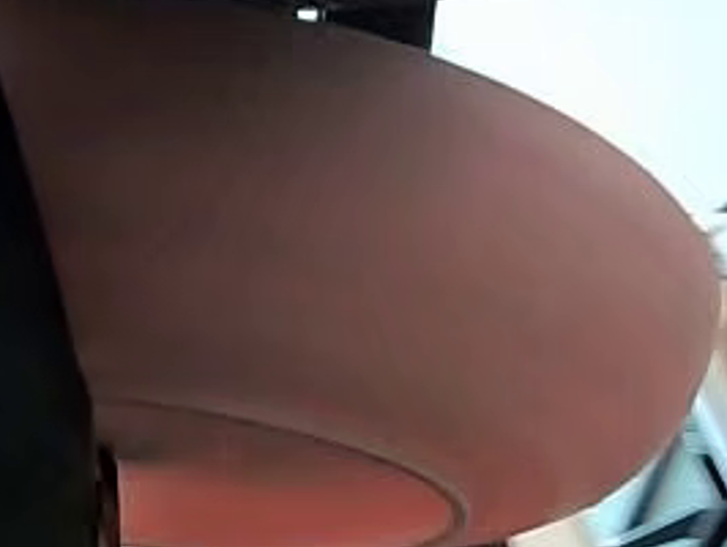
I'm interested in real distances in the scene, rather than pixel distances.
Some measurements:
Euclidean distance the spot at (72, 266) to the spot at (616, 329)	6 centimetres.
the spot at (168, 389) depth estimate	8 centimetres.
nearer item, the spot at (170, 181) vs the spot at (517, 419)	The spot at (170, 181).
